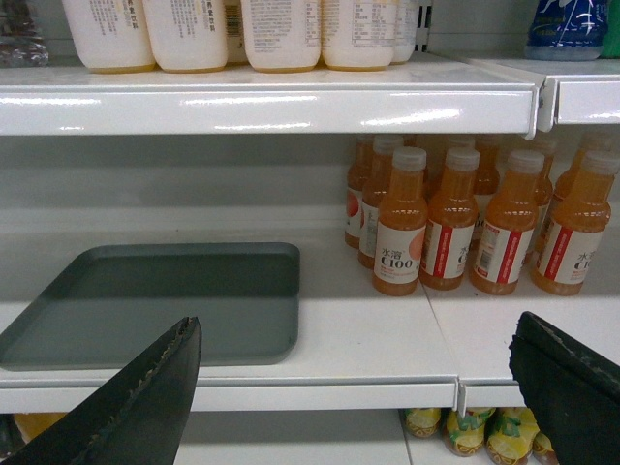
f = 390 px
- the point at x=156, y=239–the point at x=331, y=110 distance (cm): 51.0
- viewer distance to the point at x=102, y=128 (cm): 25.4
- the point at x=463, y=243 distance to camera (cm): 51.1
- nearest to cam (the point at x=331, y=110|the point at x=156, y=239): point at x=331, y=110
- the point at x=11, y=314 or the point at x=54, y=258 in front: point at x=11, y=314
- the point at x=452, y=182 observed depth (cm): 48.5
